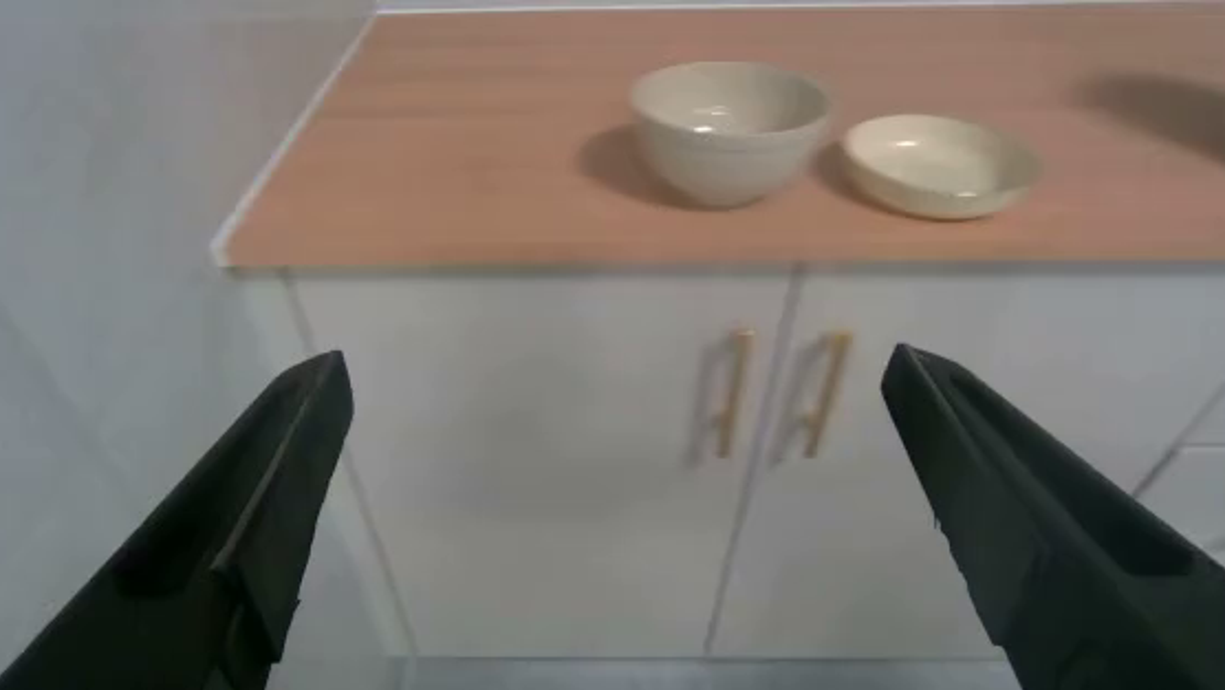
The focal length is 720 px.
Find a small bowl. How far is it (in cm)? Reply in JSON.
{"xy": [730, 151], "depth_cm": 46.7}
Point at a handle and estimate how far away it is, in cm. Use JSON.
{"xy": [818, 417], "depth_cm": 64.1}
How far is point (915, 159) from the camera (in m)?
0.593
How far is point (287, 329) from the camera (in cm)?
55.9
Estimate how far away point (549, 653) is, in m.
0.994
